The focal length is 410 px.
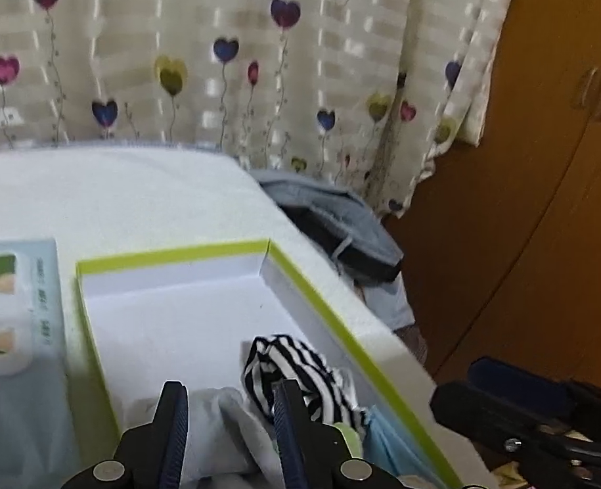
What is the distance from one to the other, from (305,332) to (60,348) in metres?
0.179

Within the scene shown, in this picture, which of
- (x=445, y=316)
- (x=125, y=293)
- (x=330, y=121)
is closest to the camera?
(x=125, y=293)

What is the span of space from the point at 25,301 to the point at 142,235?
179 millimetres

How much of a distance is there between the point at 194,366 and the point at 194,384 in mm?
14

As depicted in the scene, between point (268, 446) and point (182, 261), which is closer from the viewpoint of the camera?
point (268, 446)

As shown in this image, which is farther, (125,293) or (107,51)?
(107,51)

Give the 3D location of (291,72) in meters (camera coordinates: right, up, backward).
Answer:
(-0.006, 0.349, -0.773)

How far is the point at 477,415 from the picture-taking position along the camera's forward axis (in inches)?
5.13

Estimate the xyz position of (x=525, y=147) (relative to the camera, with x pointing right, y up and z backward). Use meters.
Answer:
(0.514, 0.226, -0.795)

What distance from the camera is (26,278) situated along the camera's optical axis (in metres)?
0.169

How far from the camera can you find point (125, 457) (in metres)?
0.077

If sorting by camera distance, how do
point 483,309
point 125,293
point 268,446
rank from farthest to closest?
point 483,309 → point 125,293 → point 268,446

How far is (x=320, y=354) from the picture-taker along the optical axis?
275mm

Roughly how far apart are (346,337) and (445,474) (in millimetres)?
110

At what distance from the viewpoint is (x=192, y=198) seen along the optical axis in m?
0.406

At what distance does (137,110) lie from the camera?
0.608 m

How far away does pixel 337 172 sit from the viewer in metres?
0.935

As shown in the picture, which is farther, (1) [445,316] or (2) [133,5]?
(1) [445,316]

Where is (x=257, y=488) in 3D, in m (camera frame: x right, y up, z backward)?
(-0.013, -0.085, -0.124)

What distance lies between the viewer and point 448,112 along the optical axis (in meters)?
0.858

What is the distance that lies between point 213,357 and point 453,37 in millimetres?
838

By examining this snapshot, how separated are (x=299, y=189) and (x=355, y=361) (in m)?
0.503

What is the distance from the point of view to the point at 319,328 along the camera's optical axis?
0.278 metres
